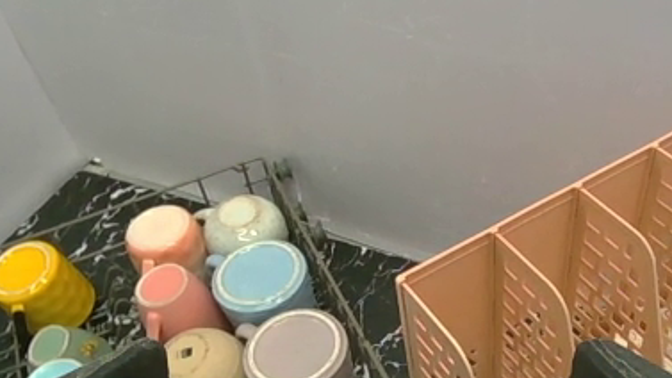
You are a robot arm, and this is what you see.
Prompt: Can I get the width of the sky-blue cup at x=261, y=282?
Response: About 10.0 cm

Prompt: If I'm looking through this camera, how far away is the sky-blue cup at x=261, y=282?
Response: About 73.6 cm

